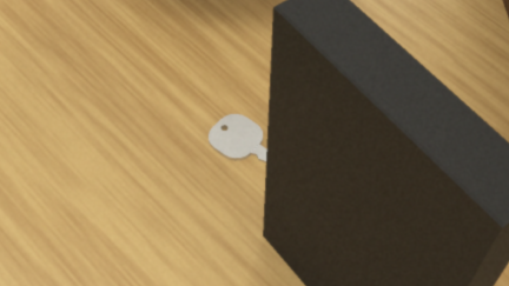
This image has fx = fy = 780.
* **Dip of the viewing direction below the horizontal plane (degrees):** 54 degrees
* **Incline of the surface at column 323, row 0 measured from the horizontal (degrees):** 0 degrees
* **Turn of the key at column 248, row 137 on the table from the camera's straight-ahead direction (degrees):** 51 degrees
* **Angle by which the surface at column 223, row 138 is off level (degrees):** 0 degrees
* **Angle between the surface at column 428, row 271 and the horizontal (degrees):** 90 degrees
